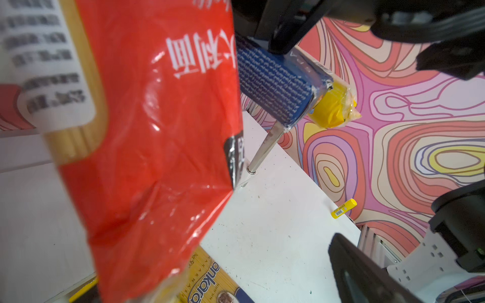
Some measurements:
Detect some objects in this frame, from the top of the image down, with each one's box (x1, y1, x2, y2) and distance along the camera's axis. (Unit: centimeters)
- yellow glue stick: [331, 198, 357, 219], 58.5 cm
- yellow pasta package: [179, 246, 254, 303], 31.3 cm

